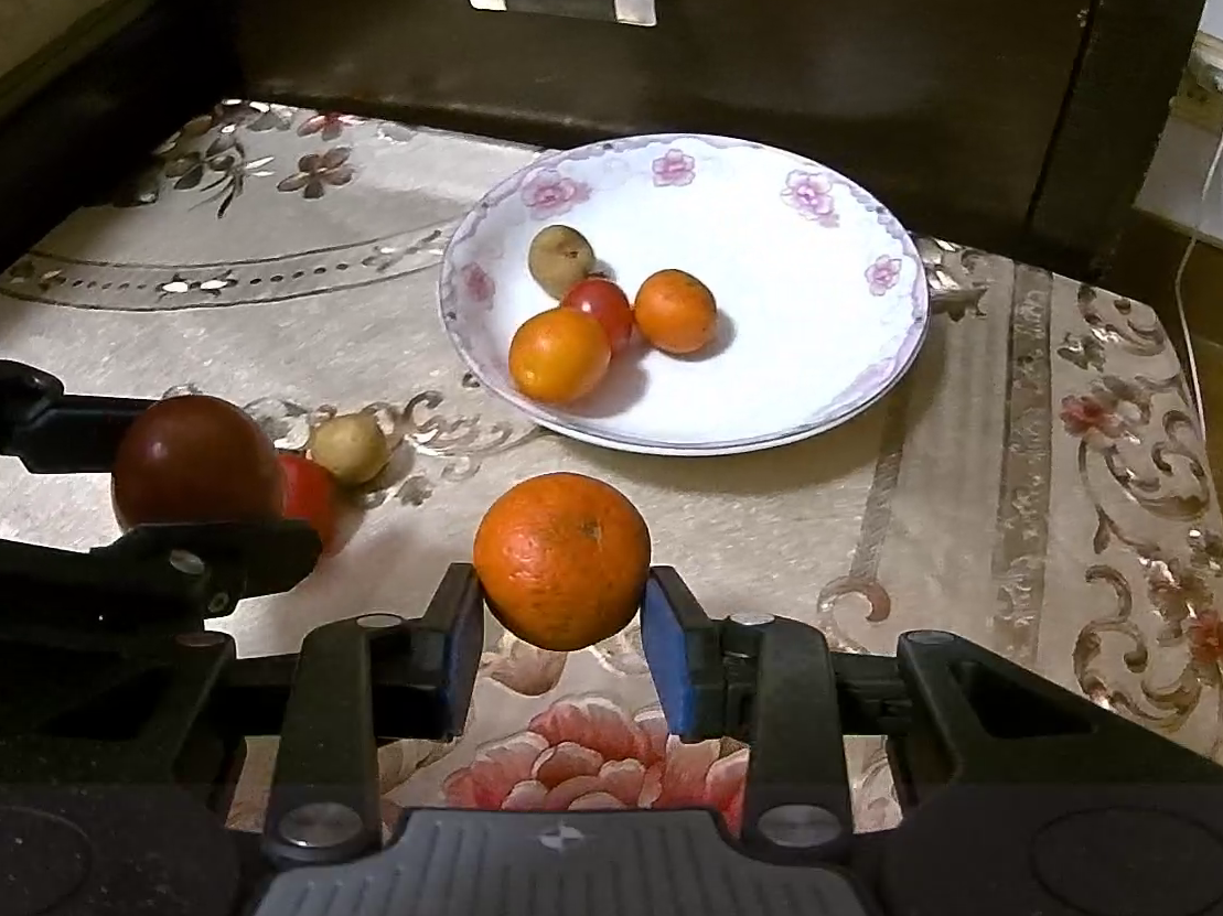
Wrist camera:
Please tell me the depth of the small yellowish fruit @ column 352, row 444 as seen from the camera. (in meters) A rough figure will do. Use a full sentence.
The distance from the camera to the small yellowish fruit @ column 352, row 444 is 0.26 meters.
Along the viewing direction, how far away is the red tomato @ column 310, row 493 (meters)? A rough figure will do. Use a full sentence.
The red tomato @ column 310, row 493 has a depth from the camera of 0.25 meters.
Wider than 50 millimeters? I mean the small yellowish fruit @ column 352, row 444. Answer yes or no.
No.
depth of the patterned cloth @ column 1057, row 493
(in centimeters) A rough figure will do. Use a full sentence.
The patterned cloth @ column 1057, row 493 lies at roughly 25 centimeters from the camera.
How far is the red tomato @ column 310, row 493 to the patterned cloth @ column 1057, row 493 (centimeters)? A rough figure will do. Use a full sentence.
The actual distance between the red tomato @ column 310, row 493 and the patterned cloth @ column 1057, row 493 is close to 25 centimeters.
